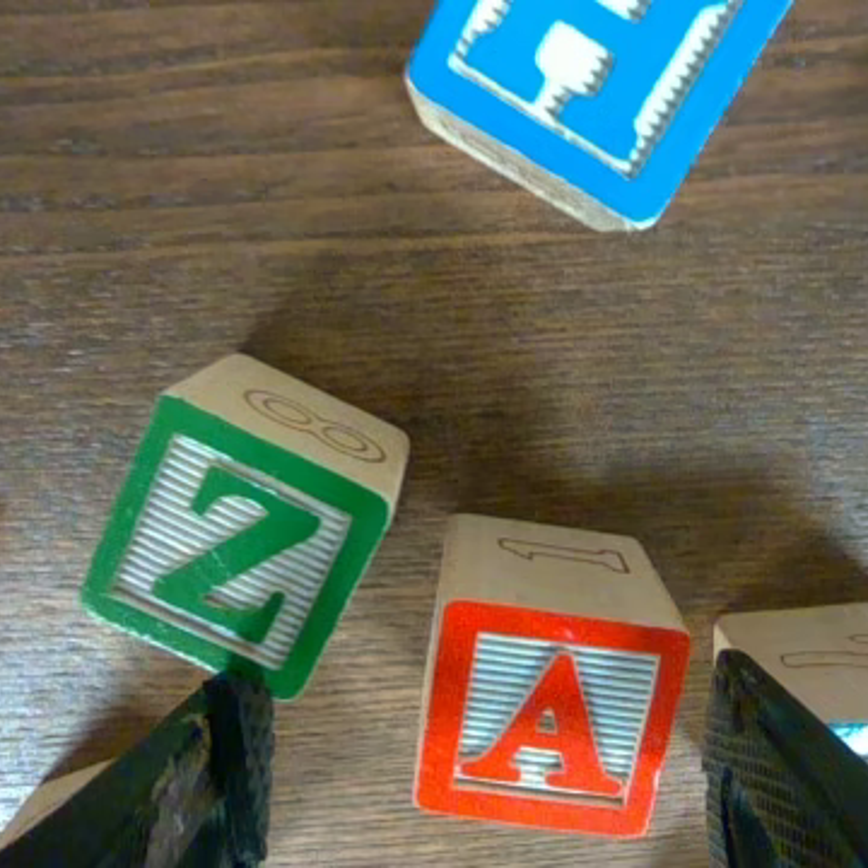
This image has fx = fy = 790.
Question: An arrow in the image starts at the block near (558, 659) and ends at the cube near (256, 502). Ignoring vertical movement, which way does it point, right or left?
A) right
B) left
Answer: B

Question: Which is nearer to bumping into the top border of the picture: the cube near (256, 502) or the block near (558, 659)?
A) the cube
B) the block
Answer: A

Question: If this image loads line by line from the bottom up, which of the block near (558, 659) or the cube near (256, 502) appears on screen first?
A) the block
B) the cube
Answer: A

Question: If the cube near (256, 502) drifted to the left in the image, would it gain clearance from the block near (558, 659)?
A) yes
B) no
Answer: A

